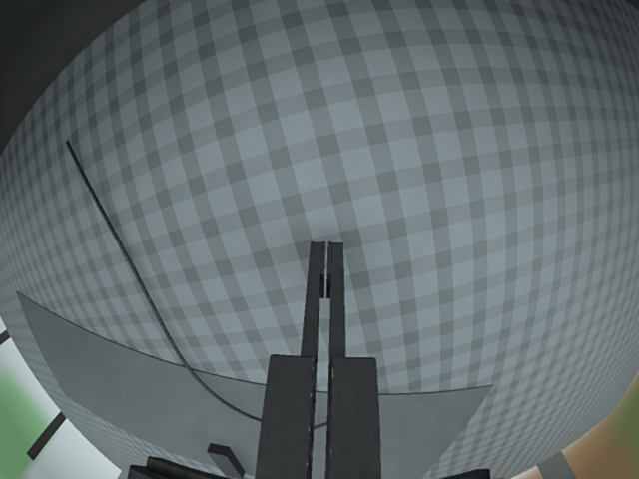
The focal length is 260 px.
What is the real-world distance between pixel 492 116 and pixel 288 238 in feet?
0.503

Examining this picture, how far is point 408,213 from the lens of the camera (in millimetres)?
149

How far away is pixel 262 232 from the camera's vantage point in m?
0.157

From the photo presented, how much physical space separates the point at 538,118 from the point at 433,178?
10.0 cm

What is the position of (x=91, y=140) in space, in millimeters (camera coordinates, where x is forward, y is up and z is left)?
(142, 80, 183)

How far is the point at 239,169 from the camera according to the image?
0.481ft

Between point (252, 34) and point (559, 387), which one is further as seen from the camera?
point (559, 387)

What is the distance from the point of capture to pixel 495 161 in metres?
0.136

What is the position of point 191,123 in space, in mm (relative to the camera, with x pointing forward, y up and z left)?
(139, 73, 80)

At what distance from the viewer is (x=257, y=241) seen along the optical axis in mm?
159

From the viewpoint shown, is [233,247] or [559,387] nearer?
[233,247]

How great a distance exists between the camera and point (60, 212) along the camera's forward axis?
0.161 metres

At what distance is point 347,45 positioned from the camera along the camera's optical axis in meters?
0.122

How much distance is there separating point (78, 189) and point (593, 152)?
44.0 centimetres

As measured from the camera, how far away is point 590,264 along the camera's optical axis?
15.1 cm

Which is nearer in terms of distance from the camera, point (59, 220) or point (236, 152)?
point (236, 152)

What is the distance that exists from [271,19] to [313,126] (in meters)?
0.078

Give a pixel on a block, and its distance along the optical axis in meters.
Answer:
(226,461), 0.226 meters
